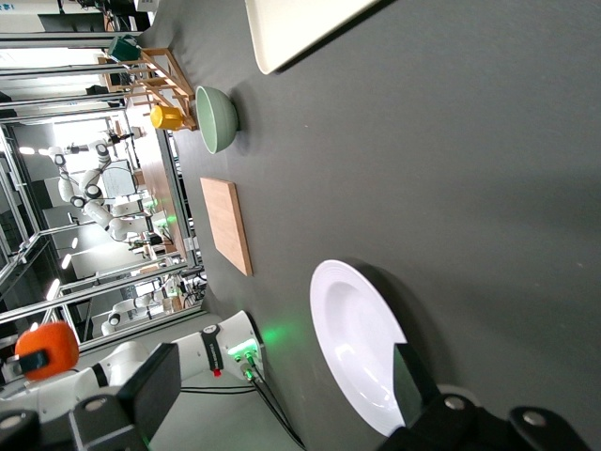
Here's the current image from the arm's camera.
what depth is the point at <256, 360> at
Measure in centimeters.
103.8 centimeters
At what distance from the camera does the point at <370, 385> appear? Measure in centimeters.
47.1 centimeters
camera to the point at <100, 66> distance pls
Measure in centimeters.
188.1 centimeters
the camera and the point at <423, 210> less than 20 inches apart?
yes
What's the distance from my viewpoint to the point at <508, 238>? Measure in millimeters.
265 millimeters
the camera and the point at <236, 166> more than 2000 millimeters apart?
no
